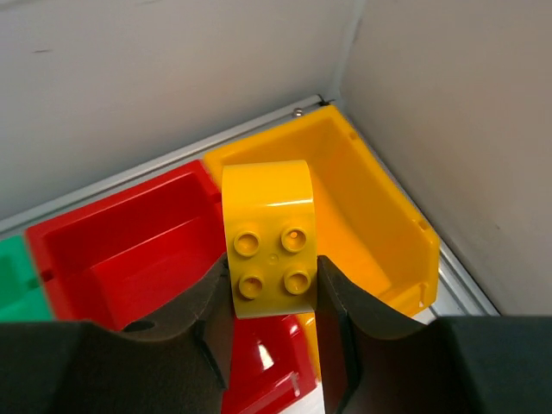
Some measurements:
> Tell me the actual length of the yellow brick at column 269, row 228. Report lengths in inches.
Estimated 2.3 inches.
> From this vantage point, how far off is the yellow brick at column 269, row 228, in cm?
Approximately 11.7 centimetres.
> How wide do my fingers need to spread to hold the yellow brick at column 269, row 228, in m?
Close to 0.031 metres.
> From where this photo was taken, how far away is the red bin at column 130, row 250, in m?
0.283 metres, roughly.
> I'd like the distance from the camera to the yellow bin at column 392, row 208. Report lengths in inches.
Its depth is about 10.3 inches.
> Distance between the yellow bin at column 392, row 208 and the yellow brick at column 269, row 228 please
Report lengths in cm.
Around 17.2 centimetres.
